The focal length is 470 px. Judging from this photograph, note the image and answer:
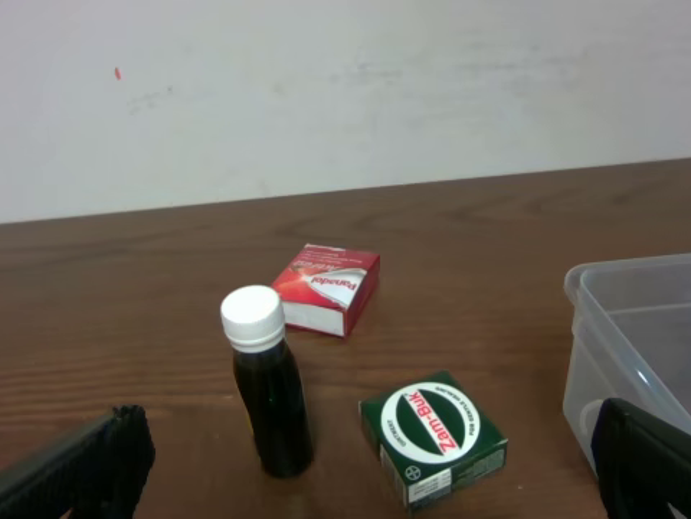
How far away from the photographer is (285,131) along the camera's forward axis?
1.876 ft

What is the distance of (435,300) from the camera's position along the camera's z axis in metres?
0.400

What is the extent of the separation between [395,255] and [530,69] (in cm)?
28.6

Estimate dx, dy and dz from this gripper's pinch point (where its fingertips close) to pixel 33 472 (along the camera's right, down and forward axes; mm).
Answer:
(-46, -4, -28)

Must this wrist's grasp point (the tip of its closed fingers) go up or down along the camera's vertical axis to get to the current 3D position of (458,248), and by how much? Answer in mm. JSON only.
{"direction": "up", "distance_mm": 45}

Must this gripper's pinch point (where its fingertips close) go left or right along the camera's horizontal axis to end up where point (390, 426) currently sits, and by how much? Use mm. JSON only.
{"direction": "right", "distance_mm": 23}

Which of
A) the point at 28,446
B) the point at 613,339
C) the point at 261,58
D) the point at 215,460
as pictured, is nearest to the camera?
the point at 613,339

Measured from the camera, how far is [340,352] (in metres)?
0.355

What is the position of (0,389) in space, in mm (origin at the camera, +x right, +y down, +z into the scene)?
(-256, 97, 354)

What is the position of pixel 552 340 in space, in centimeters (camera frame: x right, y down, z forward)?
(15.6, 6.1, 34.5)

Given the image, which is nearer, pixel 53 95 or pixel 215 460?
pixel 215 460

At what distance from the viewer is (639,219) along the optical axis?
490 millimetres

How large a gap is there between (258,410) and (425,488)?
0.309 feet

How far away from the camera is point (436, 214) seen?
540 millimetres

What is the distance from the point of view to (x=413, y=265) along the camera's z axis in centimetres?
45.0

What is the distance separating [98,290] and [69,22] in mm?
290

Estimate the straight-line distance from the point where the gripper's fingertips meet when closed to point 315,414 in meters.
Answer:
0.223

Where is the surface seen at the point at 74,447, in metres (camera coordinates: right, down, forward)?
(-0.043, 0.030, 0.074)

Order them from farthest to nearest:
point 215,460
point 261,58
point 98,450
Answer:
point 261,58 > point 215,460 > point 98,450

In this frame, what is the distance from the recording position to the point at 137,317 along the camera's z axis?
1.369 ft

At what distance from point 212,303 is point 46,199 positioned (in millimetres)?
337

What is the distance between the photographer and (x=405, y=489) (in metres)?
0.234

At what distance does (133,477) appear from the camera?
9.1 cm

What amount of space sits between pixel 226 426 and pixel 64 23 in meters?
0.465

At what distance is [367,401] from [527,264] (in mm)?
234

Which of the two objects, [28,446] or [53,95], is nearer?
[28,446]
